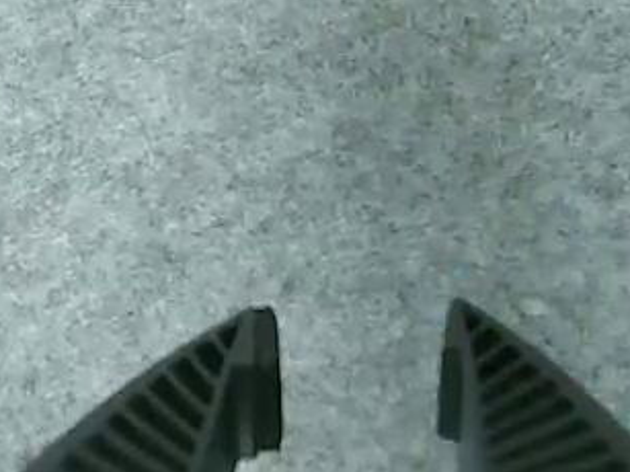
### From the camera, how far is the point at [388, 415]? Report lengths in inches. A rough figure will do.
9 in

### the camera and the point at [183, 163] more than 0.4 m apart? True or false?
False

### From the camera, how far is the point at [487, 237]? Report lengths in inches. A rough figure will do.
9 in

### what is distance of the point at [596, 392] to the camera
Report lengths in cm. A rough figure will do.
23 cm

